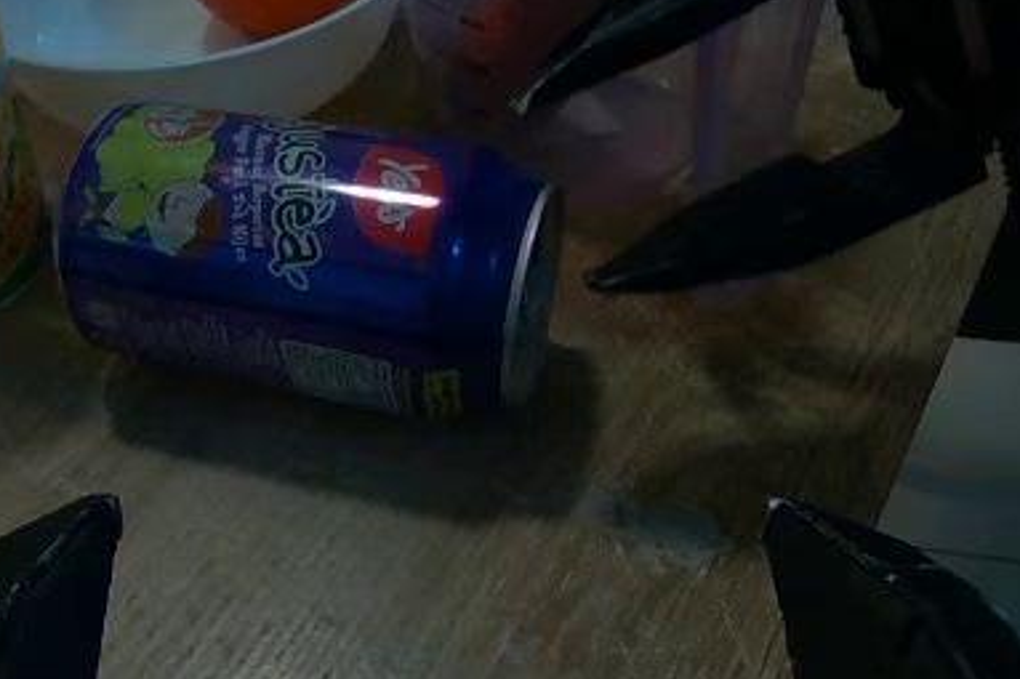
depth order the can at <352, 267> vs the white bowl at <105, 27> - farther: white bowl
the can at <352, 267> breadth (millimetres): 62
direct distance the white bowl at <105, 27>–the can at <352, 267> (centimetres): 21.1
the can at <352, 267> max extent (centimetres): 11.9
